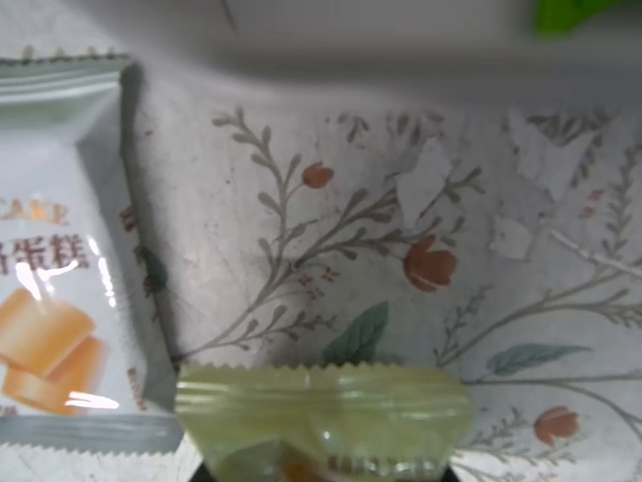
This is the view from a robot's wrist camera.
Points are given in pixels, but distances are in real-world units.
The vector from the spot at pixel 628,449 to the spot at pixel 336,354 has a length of 3 inches.
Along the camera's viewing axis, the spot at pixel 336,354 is 4 inches out.
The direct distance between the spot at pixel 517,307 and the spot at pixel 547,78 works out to 2 inches.
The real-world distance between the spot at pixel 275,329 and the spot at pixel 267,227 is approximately 1 inch.
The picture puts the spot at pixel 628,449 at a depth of 4 inches.
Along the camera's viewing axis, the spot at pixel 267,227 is 3 inches out.
